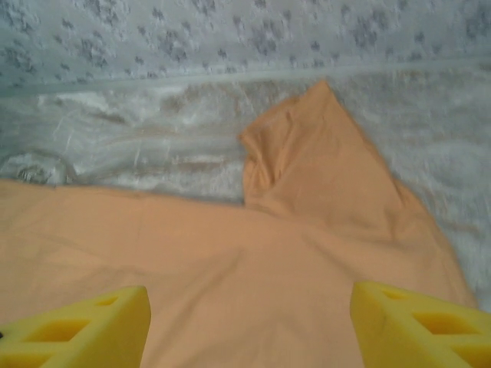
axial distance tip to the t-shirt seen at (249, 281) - 0.151 m
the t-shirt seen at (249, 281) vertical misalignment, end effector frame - 0.136 m down
